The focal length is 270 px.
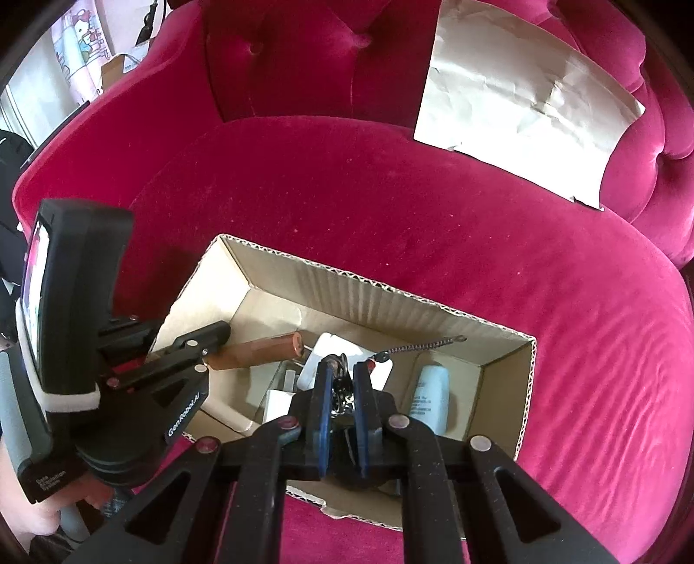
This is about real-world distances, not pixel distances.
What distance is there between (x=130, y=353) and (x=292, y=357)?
0.112m

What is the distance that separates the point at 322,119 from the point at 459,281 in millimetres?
313

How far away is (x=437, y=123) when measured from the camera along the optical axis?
10.96 inches

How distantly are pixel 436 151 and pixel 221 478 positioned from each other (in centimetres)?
36.3

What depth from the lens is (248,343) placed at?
0.174 m

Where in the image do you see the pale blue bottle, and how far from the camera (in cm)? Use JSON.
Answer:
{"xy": [432, 401], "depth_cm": 15.0}

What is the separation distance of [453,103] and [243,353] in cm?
37.4

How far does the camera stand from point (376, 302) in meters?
0.156

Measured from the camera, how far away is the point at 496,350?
149mm

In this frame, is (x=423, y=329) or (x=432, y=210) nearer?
(x=423, y=329)

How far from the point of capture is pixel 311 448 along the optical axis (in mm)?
68

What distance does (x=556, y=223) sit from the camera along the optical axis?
0.231 m

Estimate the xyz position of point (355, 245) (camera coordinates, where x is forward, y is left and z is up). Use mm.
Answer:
(230, -10, 48)

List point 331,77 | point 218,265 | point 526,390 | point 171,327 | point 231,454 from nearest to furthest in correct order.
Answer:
1. point 231,454
2. point 526,390
3. point 171,327
4. point 218,265
5. point 331,77

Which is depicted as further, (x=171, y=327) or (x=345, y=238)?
(x=345, y=238)

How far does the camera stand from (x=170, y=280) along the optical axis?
225 mm

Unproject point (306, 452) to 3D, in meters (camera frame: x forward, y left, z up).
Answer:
(0.067, 0.010, -0.044)

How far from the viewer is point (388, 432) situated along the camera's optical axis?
0.073m
